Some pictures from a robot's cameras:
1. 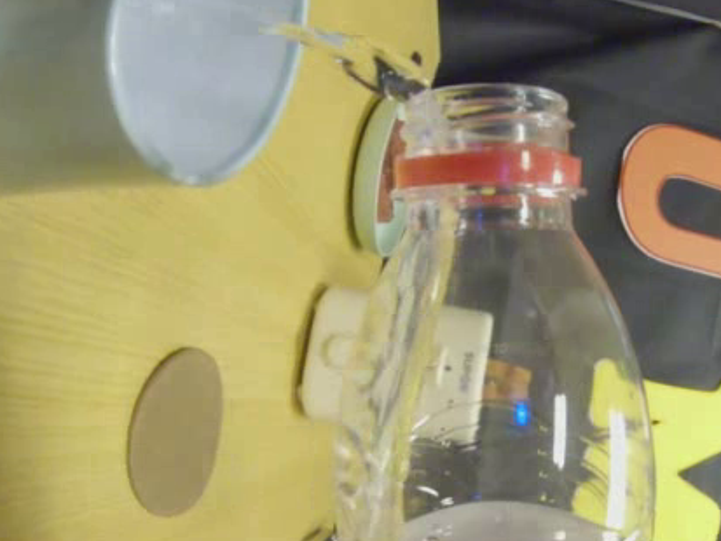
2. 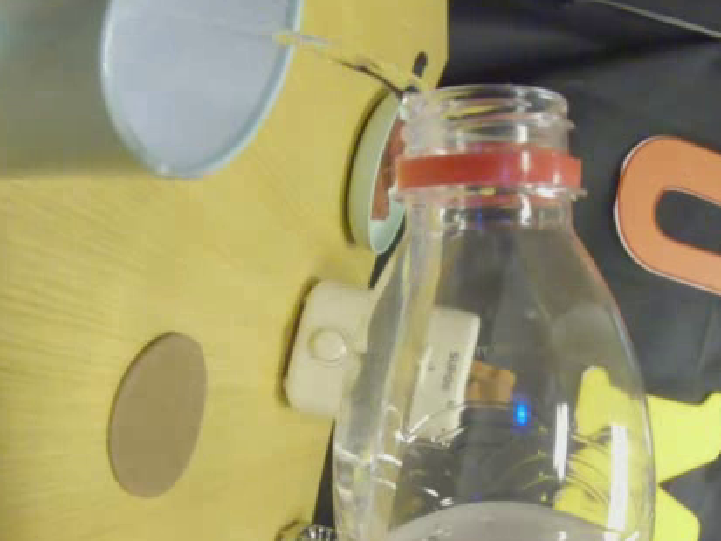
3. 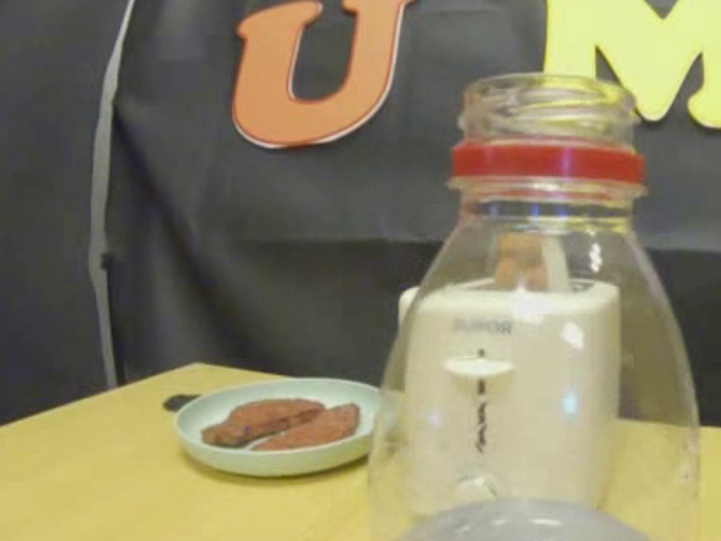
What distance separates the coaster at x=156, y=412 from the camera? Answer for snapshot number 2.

0.310 m

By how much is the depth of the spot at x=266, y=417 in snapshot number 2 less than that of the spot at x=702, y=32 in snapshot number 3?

0.081 m

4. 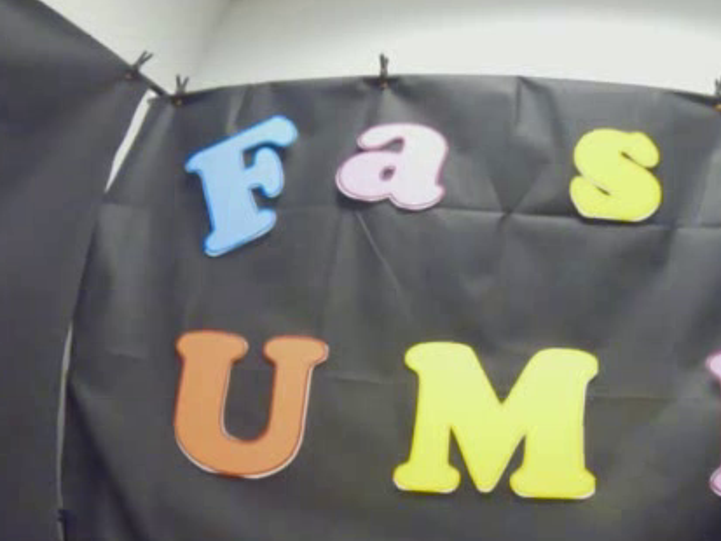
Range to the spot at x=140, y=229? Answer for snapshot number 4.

1.381 m

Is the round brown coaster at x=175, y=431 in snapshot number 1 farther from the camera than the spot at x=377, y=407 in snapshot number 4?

no

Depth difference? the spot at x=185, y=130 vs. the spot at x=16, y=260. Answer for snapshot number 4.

0.370 m

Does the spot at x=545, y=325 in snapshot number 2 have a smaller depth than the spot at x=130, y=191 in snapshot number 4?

yes

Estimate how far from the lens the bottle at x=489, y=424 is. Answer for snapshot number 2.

0.081 m

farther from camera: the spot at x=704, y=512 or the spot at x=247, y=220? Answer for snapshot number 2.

the spot at x=704, y=512

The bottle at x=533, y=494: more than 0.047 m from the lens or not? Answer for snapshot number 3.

yes

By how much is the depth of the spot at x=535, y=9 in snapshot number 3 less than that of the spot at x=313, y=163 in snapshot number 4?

0.680 m

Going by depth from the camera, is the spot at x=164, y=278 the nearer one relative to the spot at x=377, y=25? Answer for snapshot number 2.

yes

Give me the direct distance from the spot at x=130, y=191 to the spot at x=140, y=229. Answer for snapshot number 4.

0.157 m

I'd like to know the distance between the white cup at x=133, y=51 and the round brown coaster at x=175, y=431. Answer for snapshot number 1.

0.264 m

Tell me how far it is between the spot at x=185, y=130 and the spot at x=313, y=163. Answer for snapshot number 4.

0.489 m

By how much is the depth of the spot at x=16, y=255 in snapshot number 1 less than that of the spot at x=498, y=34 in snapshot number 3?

0.476 m

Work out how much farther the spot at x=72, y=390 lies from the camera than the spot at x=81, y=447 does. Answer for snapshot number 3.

0.505 m

